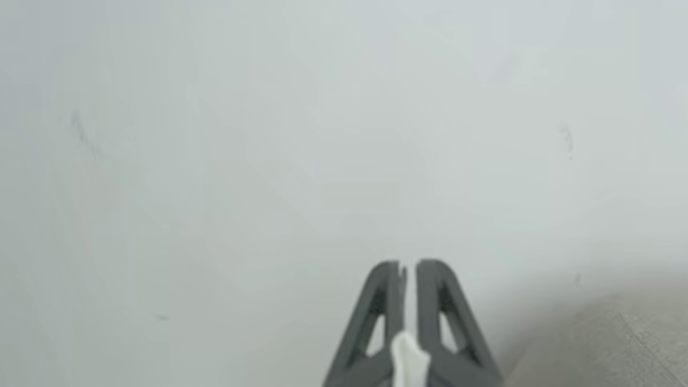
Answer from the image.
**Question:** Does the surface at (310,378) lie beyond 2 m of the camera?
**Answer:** No.

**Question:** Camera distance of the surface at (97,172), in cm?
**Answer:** Its depth is about 45.6 cm.

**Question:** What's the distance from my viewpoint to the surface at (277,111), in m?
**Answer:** Roughly 0.475 m from the viewpoint.

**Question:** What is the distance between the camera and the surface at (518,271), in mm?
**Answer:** Its depth is about 670 mm.

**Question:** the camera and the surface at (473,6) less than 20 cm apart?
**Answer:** No.

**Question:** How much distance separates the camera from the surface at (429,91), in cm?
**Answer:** About 50.7 cm.

